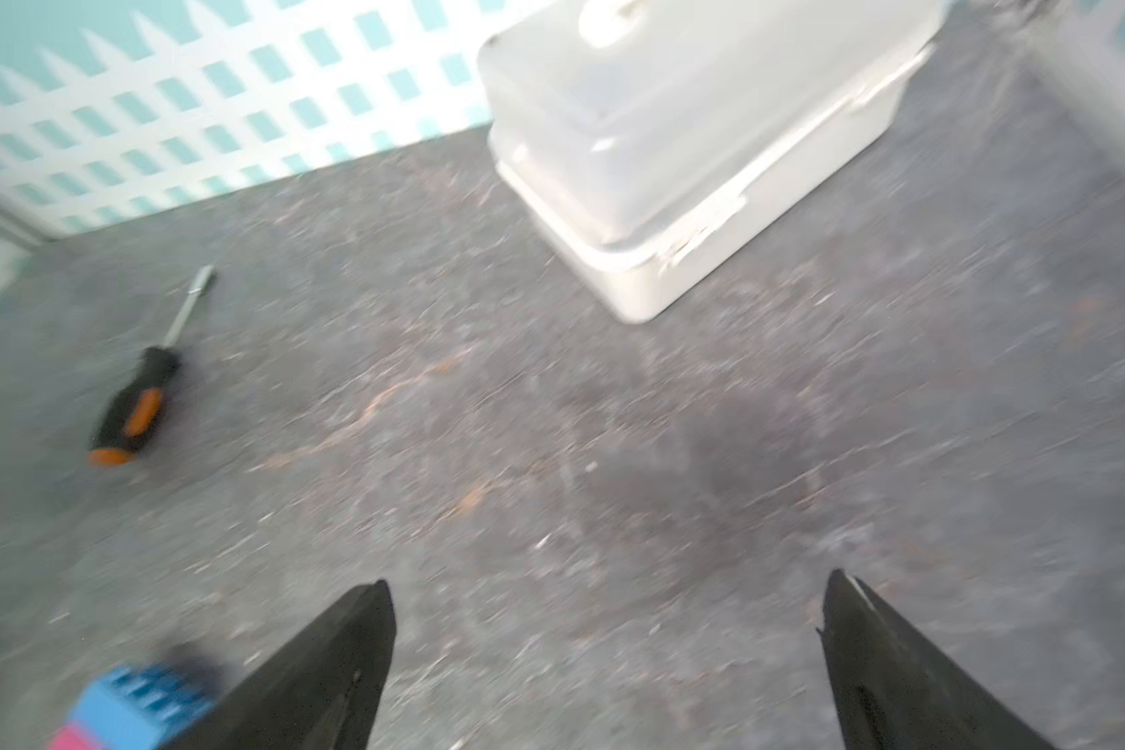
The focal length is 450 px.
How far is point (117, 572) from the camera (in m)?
0.311
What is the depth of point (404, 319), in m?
0.370
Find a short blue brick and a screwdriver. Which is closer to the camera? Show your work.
Short blue brick: pixel (135, 708), depth: about 23.5 cm
Screwdriver: pixel (126, 427), depth: about 35.2 cm
Compare the depths: 23.5 < 35.2
Closer to the camera: short blue brick
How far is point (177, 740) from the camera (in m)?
0.060
